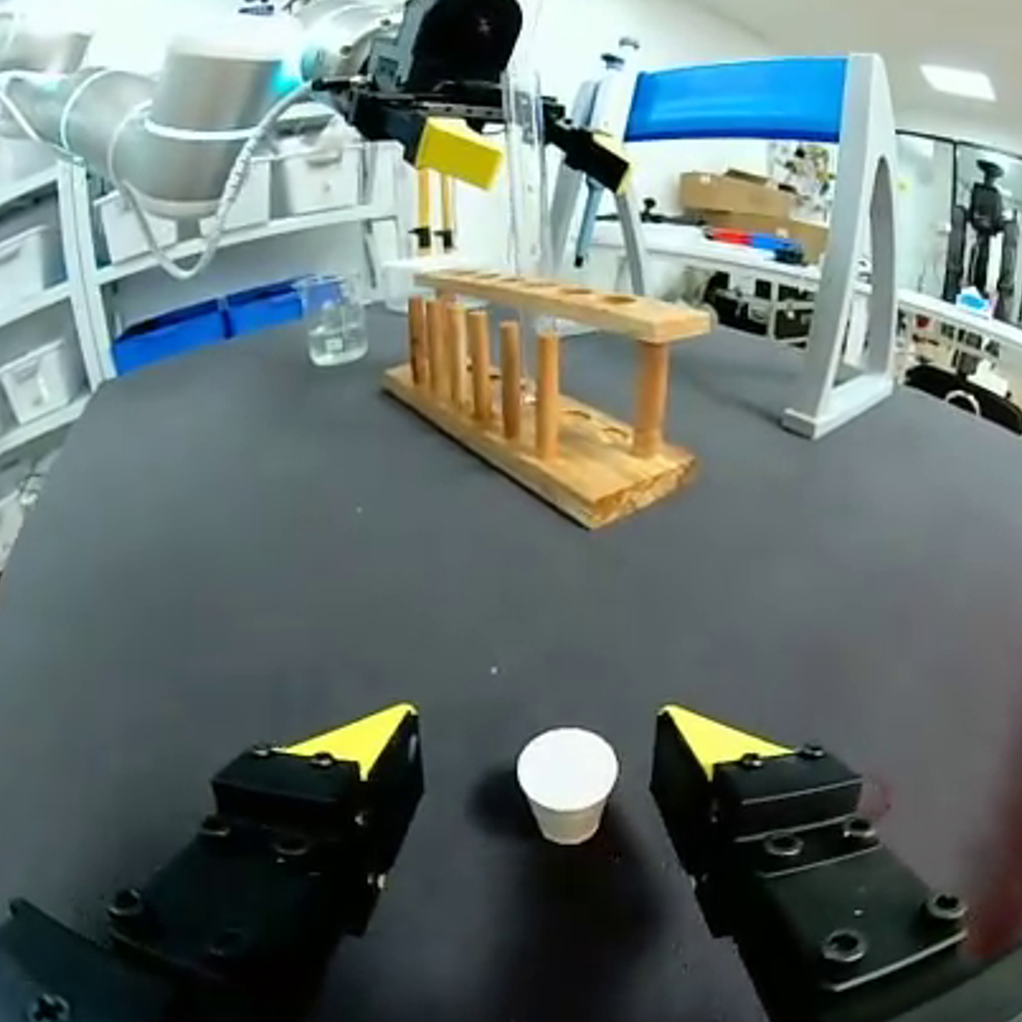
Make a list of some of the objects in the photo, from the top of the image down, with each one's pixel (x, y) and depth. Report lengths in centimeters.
- wooden test tube rack: [511, 409]; 26.3 cm
- small white cup: [566, 777]; 10.4 cm

